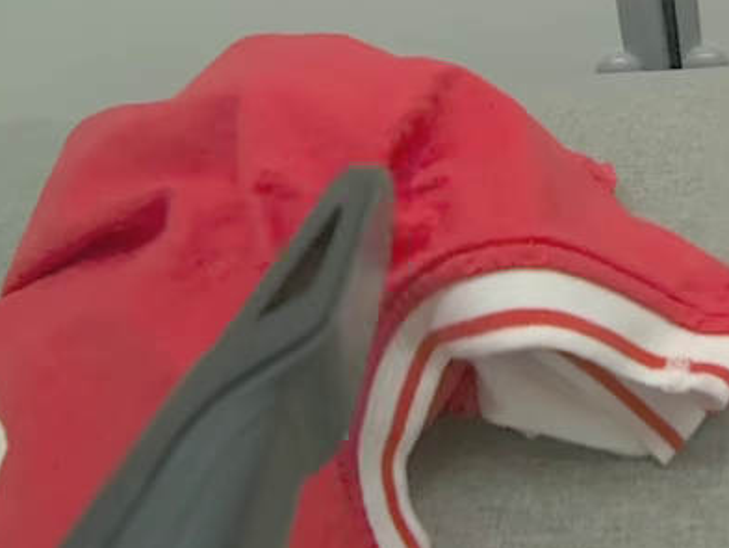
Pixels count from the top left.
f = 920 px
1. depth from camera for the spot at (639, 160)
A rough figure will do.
About 32 cm.
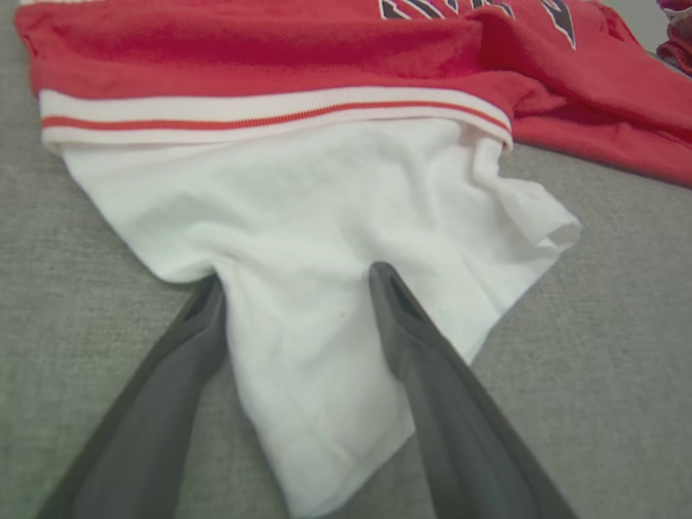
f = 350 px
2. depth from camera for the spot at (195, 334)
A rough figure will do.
About 7 cm.
